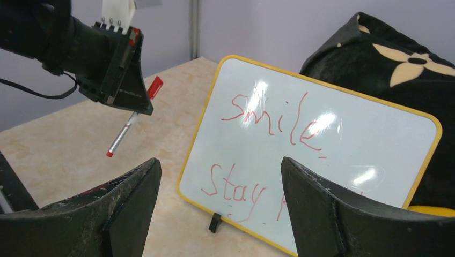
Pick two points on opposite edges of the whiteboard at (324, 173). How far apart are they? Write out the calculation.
Real size: about 34.8 cm
Endpoints: (194, 134), (410, 199)
Size in the image = sqrt((410 - 194)^2 + (199 - 134)^2) = 226 px
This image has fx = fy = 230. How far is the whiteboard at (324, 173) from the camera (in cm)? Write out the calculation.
Depth = focal length * real size / size in the image = 230 * 34.8 / 226 = 35.4 cm
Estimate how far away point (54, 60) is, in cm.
23.1
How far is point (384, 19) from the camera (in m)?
0.555
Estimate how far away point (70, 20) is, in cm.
22.8
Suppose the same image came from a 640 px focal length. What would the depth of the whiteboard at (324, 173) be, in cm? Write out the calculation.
Depth = focal length * real size / size in the image = 640 * 34.8 / 226 = 98.5 cm
